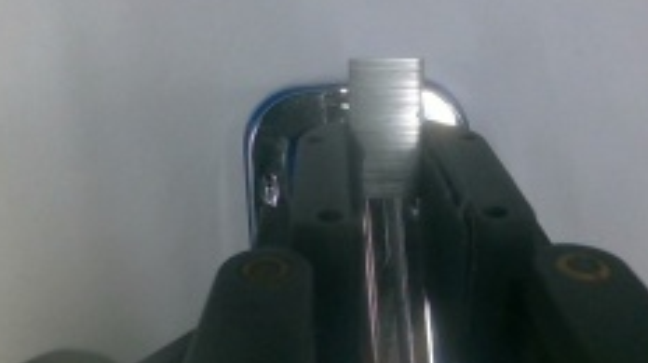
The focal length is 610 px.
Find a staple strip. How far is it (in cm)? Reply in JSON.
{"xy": [386, 115], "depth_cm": 9.9}
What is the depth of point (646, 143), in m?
0.156
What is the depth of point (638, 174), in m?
0.155
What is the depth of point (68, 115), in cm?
16.4
